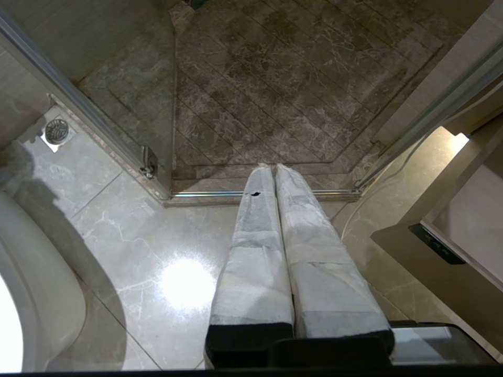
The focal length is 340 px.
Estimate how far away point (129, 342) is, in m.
0.962
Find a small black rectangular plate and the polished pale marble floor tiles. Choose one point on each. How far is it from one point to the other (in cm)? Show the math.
Small black rectangular plate: pixel (437, 245), depth ≈ 58.6 cm
Polished pale marble floor tiles: pixel (159, 262), depth ≈ 101.1 cm
Offset across the image ≈ 59.1 cm
Depth offset = 101.1 - 58.6 = 42.5 cm
Distance = √(offset across the image² + depth offset²) = √(59.1² + 42.5²) = 72.8 cm
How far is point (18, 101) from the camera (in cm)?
103.1
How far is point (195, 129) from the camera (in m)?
1.089
